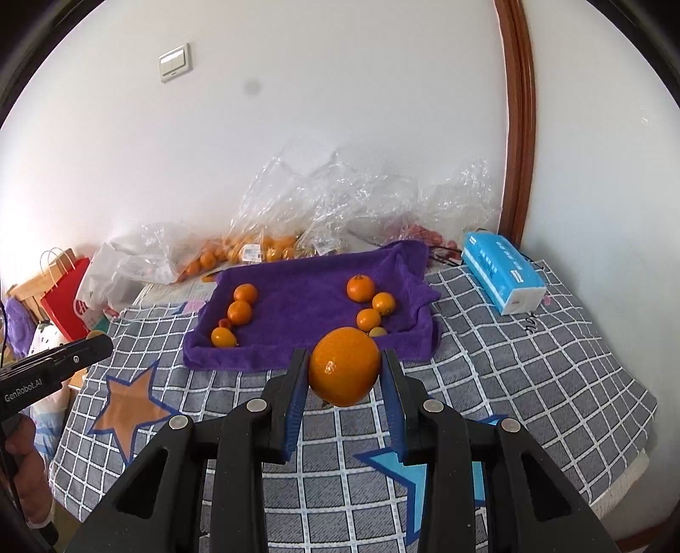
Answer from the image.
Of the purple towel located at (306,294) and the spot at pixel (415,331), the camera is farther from the purple towel located at (306,294).
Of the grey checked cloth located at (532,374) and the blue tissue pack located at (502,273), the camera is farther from the blue tissue pack.
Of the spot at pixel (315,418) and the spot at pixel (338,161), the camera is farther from the spot at pixel (338,161).
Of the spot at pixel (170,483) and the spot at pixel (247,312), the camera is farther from the spot at pixel (247,312).
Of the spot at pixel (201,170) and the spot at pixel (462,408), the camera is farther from the spot at pixel (201,170).
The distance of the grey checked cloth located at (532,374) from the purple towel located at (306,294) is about 37.3 centimeters.
